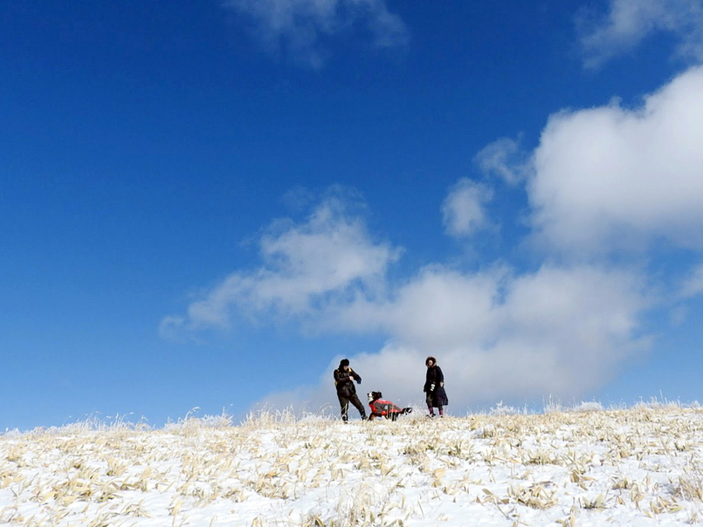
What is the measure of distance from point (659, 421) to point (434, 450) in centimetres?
590

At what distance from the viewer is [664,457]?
8.80m

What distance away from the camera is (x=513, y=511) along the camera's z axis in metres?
7.02

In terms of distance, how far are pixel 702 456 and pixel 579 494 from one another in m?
2.64

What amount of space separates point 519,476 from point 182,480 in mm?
5151

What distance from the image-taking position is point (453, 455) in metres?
10.0

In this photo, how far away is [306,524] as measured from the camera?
6.79m

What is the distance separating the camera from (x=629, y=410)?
1616 cm

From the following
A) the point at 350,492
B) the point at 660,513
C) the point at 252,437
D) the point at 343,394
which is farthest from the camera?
the point at 343,394

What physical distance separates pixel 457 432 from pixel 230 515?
668 cm

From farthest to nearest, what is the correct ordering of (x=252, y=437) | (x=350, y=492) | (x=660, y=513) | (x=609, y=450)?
1. (x=252, y=437)
2. (x=609, y=450)
3. (x=350, y=492)
4. (x=660, y=513)

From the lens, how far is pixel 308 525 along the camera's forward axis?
6787 mm

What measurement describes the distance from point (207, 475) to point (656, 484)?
658 centimetres

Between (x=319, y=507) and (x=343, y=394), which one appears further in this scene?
(x=343, y=394)

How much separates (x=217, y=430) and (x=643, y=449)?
9.80 meters

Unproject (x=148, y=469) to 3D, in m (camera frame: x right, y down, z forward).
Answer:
(-3.16, 3.25, 9.22)

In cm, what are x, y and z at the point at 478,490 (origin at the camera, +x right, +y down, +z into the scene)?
(177, 318, 788)

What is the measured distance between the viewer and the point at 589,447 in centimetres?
1012

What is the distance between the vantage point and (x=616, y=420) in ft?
43.5

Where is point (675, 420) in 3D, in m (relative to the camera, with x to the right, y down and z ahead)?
(7.36, 3.58, 12.59)

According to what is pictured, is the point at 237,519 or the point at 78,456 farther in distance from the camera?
the point at 78,456

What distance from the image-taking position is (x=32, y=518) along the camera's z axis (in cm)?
720

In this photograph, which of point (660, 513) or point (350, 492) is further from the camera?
point (350, 492)
